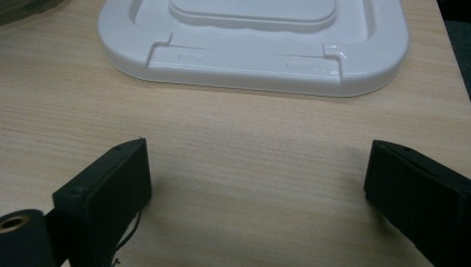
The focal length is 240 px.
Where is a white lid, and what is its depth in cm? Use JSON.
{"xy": [322, 47], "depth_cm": 12.4}
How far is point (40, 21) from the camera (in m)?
0.153
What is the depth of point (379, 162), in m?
0.078
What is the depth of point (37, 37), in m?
0.147
